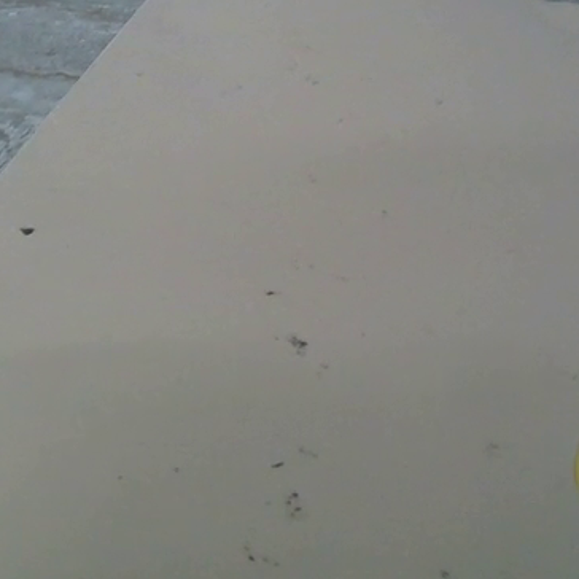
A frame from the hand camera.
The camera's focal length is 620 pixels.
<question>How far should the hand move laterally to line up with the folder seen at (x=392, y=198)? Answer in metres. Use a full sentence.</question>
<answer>The horizontal offset in the image from the tool tip to the folder seen at (x=392, y=198) is 0.040 metres right.</answer>
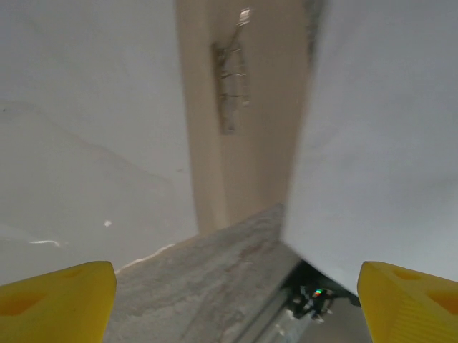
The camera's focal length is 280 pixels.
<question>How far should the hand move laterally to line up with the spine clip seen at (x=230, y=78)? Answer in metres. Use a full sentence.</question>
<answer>The horizontal offset in the image from the tool tip to the spine clip seen at (x=230, y=78) is 0.007 metres left.</answer>
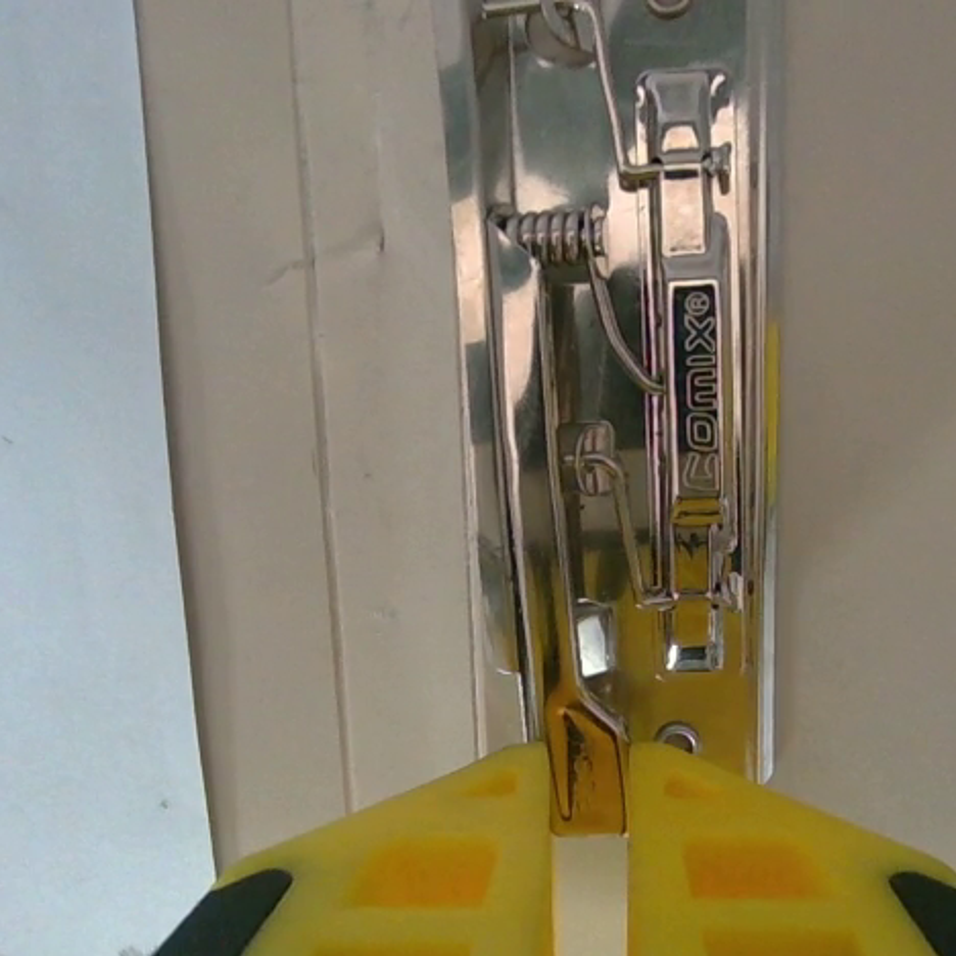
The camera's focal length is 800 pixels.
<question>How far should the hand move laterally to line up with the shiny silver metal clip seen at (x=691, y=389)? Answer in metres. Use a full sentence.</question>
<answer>The horizontal offset in the image from the tool tip to the shiny silver metal clip seen at (x=691, y=389) is 0.011 metres right.</answer>
